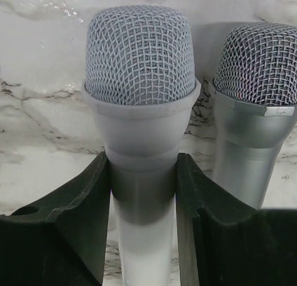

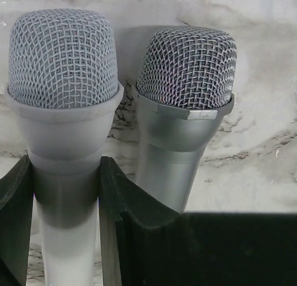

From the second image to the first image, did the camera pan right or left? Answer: left
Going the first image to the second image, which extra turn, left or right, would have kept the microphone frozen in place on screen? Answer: left
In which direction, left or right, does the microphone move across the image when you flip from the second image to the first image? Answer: right
